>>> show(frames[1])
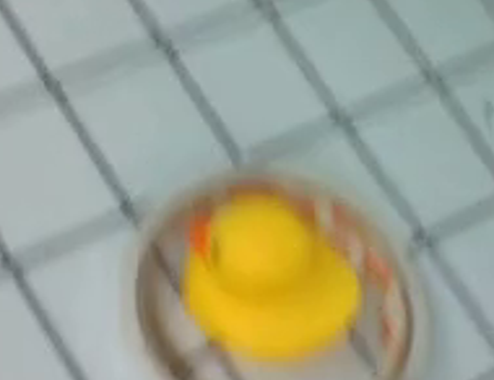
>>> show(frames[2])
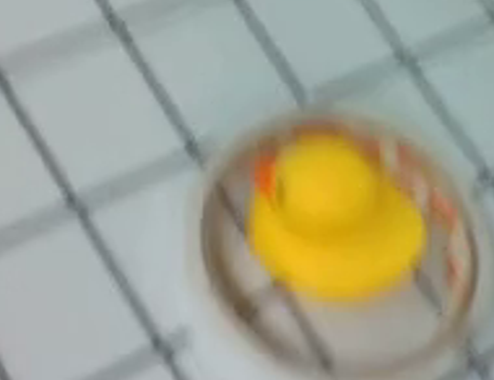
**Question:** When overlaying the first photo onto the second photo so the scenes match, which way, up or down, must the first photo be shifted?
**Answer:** Up

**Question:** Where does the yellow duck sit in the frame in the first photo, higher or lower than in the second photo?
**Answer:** Lower

